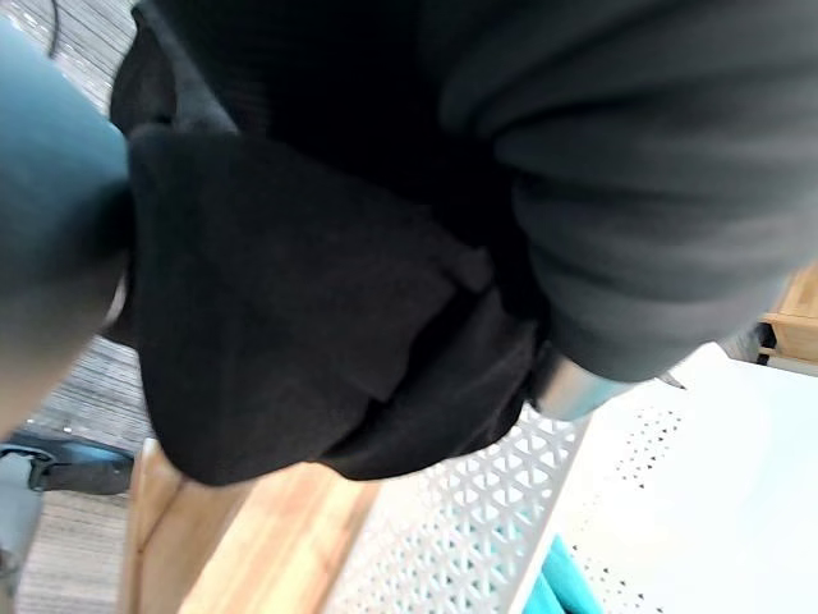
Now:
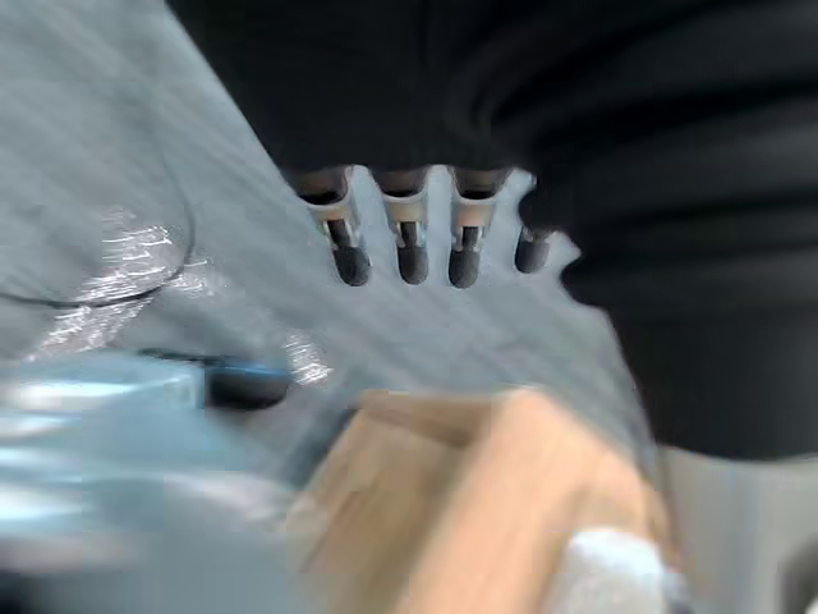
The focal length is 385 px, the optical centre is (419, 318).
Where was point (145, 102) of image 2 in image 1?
out of view
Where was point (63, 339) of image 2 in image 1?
out of view
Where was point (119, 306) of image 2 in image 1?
out of view
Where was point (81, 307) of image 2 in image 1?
out of view
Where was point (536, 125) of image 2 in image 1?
on the gripper
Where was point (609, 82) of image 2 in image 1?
on the gripper
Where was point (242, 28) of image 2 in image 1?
on the gripper
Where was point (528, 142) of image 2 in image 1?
on the gripper
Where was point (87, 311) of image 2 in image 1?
out of view
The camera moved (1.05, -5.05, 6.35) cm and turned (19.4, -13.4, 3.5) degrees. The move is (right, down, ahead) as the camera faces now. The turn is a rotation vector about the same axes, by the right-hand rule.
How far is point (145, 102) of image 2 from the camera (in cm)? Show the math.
Same point in image 1: out of view, so can't triangulate
Estimated depth ≈ 62.0 cm
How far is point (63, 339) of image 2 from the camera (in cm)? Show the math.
Same point in image 1: out of view, so can't triangulate
Estimated depth ≈ 51.0 cm
